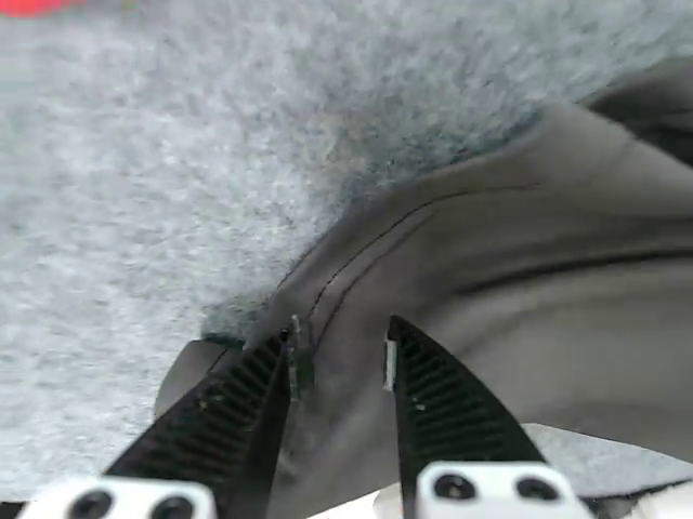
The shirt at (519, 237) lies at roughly 14.0 cm from the camera.
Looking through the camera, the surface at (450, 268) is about 14.6 cm away.
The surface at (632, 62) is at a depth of 11.6 cm.
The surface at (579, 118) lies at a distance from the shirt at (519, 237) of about 3.6 cm.
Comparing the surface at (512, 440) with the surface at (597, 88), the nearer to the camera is the surface at (512, 440).
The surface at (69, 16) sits 9.9 cm from the camera.
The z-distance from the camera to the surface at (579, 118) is 11.9 cm.
